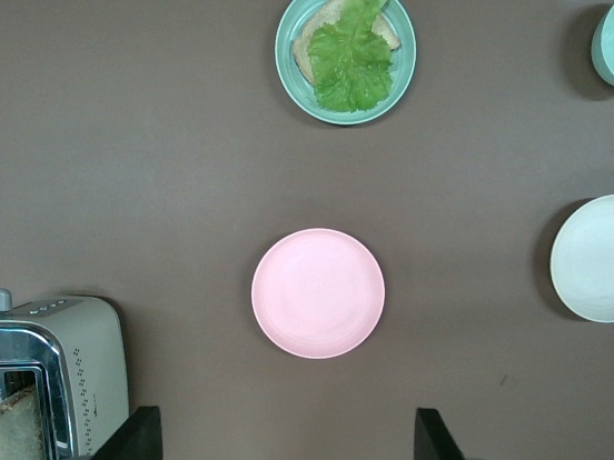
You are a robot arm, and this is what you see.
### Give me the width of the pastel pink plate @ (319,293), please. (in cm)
Maybe 20.0 centimeters.

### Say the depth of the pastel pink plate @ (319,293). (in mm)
The depth is 665 millimeters.

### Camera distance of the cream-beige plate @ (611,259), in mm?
Its depth is about 665 millimeters.

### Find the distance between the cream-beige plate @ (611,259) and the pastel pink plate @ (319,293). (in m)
The distance is about 0.457 meters.

